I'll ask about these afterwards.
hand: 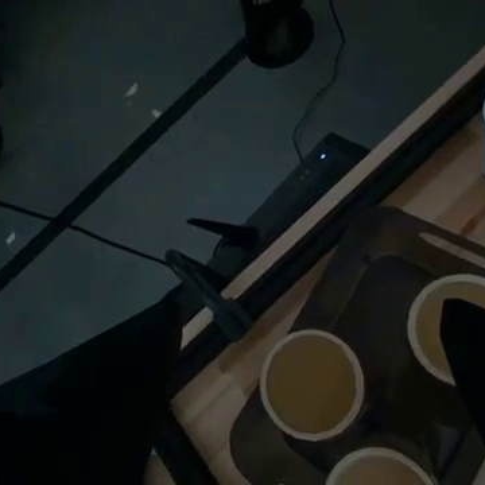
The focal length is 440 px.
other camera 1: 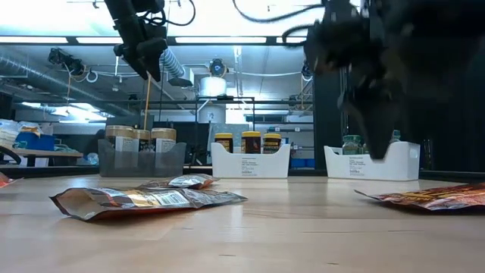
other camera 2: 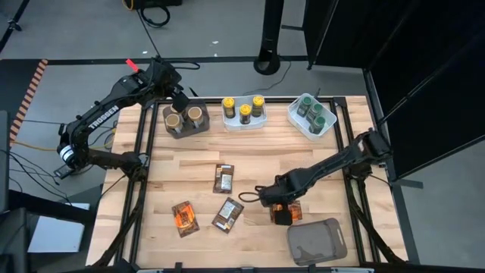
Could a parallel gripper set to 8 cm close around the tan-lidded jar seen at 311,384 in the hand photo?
Yep
